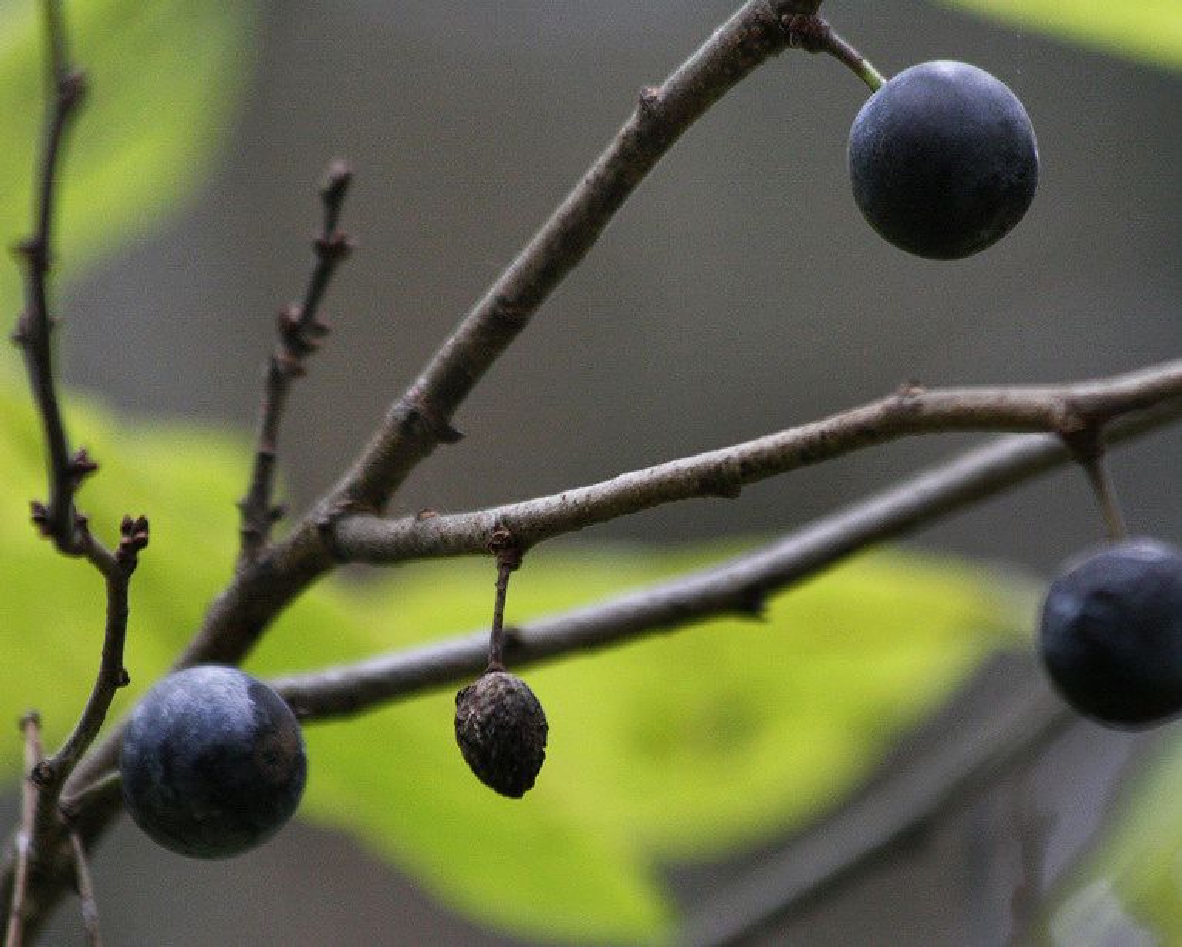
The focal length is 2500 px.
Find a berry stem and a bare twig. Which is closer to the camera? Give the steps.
Berry stem: at (499, 616), depth ≈ 15.3 cm
Bare twig: at (292, 363), depth ≈ 18.5 cm
Comparison: 15.3 < 18.5
Answer: berry stem
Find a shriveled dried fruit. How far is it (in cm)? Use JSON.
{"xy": [502, 731], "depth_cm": 14.6}
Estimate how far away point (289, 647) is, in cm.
22.2
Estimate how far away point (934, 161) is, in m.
0.157
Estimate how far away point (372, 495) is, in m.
0.178
